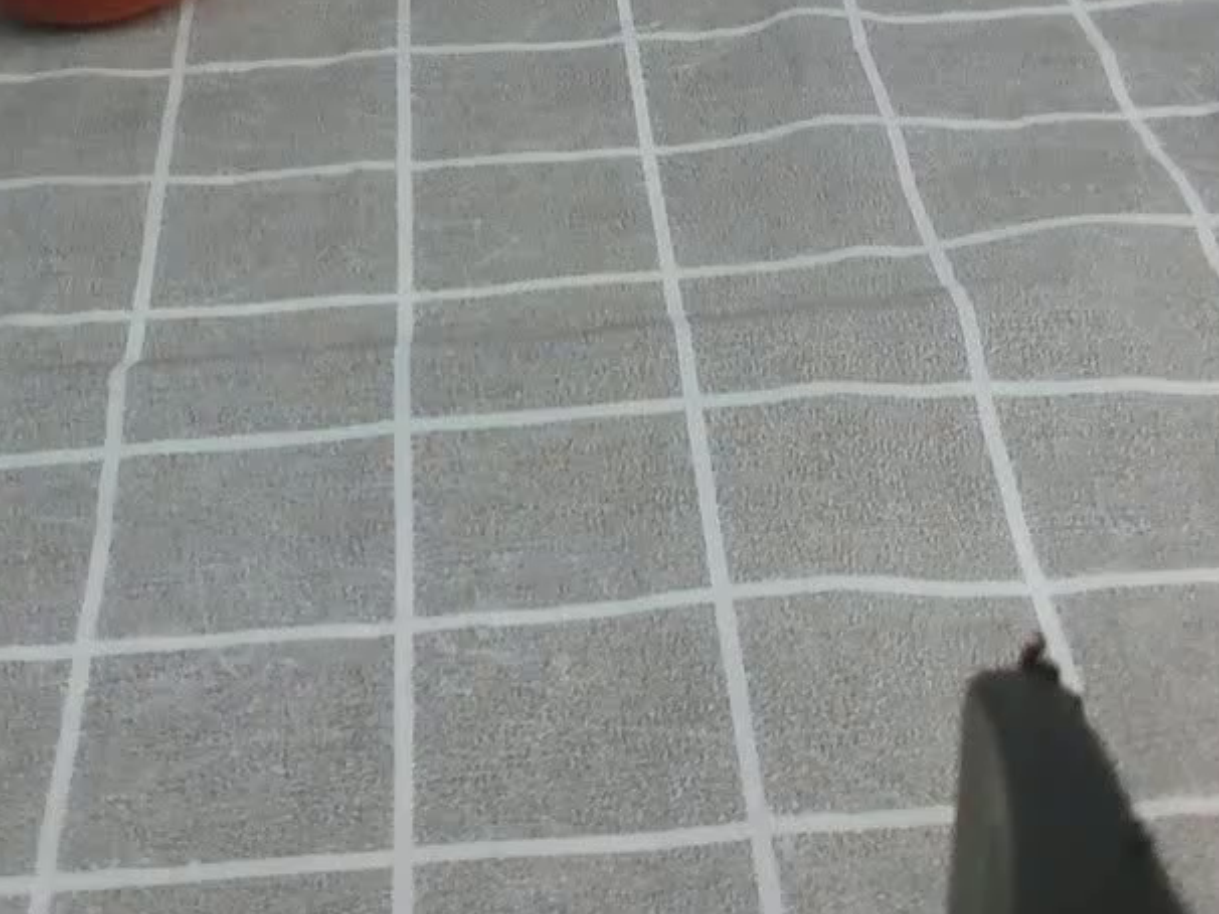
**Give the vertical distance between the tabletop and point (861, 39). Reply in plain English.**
It's 0 mm up.

